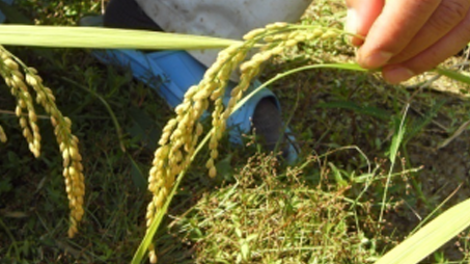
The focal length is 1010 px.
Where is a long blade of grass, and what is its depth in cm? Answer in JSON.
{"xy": [68, 36], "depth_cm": 59.0}
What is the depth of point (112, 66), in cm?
96.8
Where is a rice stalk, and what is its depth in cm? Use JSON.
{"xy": [214, 94], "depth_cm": 52.8}
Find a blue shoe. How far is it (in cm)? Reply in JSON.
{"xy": [189, 74], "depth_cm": 96.1}
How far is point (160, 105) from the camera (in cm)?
95.6
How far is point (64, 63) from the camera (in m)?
0.958
